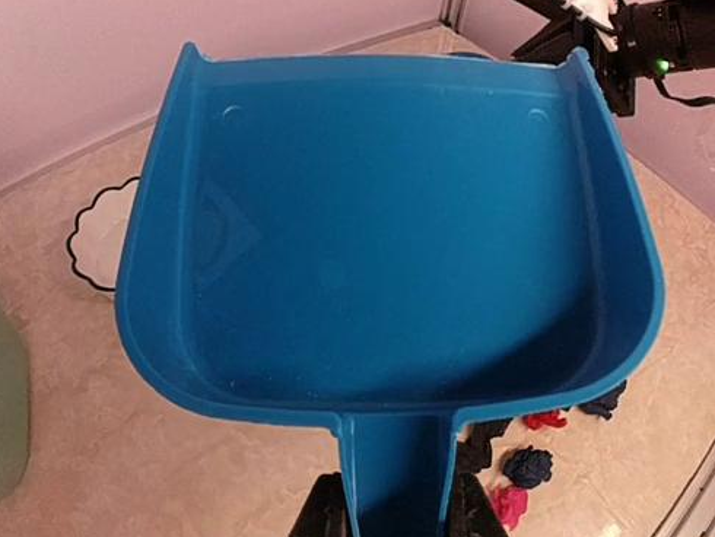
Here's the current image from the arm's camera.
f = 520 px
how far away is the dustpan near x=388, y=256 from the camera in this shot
4.7 inches
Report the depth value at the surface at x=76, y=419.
15.2 inches
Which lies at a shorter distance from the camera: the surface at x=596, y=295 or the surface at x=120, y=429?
The surface at x=596, y=295
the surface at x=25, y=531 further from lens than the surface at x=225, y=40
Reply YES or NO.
NO
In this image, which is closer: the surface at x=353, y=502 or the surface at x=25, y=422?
The surface at x=353, y=502
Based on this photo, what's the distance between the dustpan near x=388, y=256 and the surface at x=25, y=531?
16.1 inches
